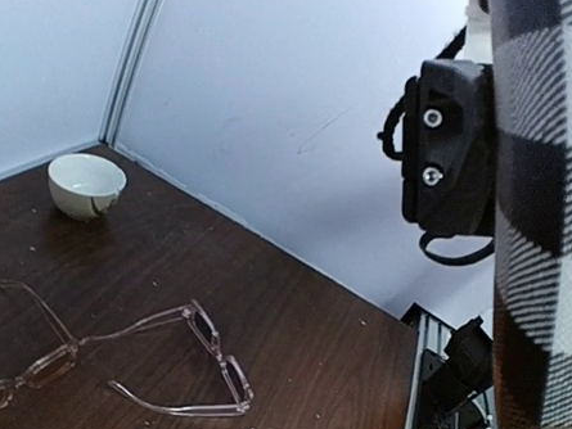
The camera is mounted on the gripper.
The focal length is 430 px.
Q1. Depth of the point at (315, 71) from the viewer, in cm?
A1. Approx. 70.5 centimeters

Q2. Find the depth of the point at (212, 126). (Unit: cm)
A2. Approx. 79.8 centimeters

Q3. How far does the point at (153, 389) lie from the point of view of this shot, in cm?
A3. Approx. 41.1 centimeters

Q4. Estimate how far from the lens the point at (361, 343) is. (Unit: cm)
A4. Approx. 62.8 centimeters

